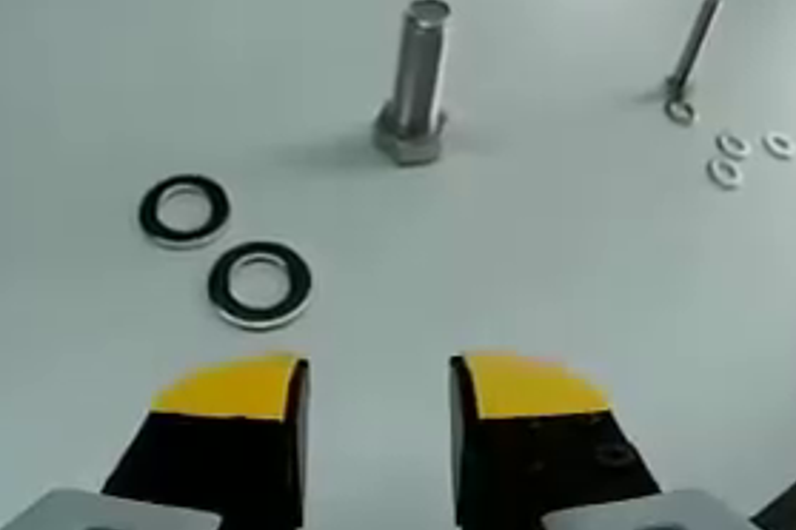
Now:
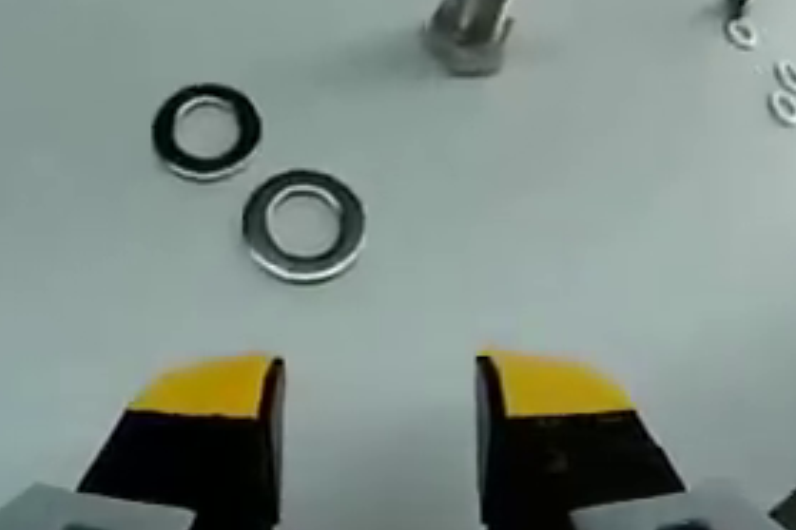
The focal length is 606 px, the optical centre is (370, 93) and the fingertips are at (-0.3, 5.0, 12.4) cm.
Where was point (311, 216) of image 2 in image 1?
[266, 277]
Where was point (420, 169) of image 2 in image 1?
[369, 243]
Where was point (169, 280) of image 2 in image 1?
[145, 327]
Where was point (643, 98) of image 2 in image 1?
[577, 175]
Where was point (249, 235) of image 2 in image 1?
[214, 293]
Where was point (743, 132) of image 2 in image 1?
[684, 199]
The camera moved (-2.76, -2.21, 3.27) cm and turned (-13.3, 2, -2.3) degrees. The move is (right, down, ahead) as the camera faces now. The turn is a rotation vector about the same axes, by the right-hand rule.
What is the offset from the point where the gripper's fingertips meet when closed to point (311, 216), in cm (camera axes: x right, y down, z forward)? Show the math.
Same point in image 1: (266, 277)
Lens distortion: too large to triangulate
Depth by eye ≈ 18.0 cm
Right of the camera = (x - centre x) * depth / focal length = (311 - 370) * 18.0 / 606 = -1.8 cm
Down from the camera = (y - centre y) * depth / focal length = (216 - 93) * 18.0 / 606 = 3.7 cm
Offset = (right, down, depth) - fingertips = (-1.8, 3.7, 18.0) - (-0.3, 5.0, 12.4) = (-1.5, -1.3, 5.6) cm
Between the fingers? no
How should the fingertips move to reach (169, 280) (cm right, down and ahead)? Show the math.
Same point in image 1: (145, 327)
Lens distortion: too large to triangulate
Depth by eye ≈ 16.1 cm
Right of the camera ≈ -5.8 cm
Down from the camera ≈ 5.4 cm
Offset = (right, down, depth) - fingertips = (-5.8, 5.4, 16.1) - (-0.3, 5.0, 12.4) = (-5.5, 0.4, 3.7) cm
Between the fingers? no
